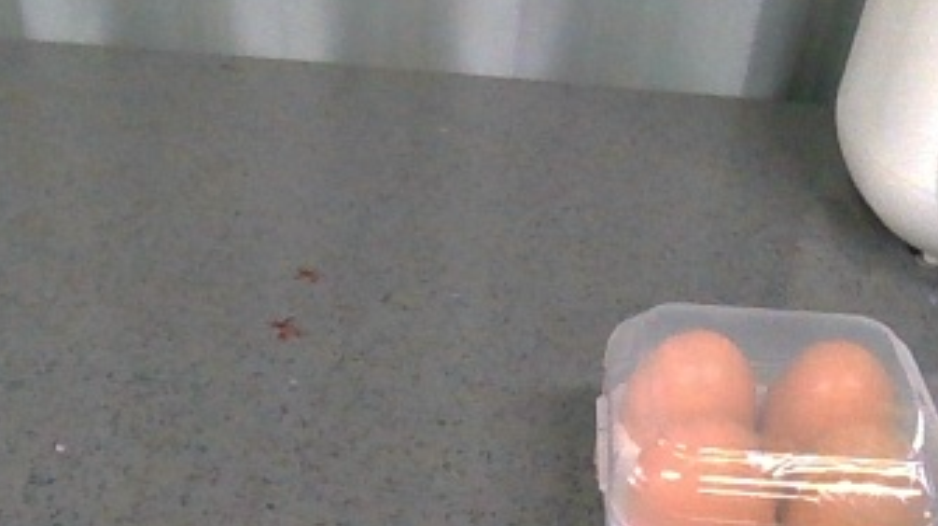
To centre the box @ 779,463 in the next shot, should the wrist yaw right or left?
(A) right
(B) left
A
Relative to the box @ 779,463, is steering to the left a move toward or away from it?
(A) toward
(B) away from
B
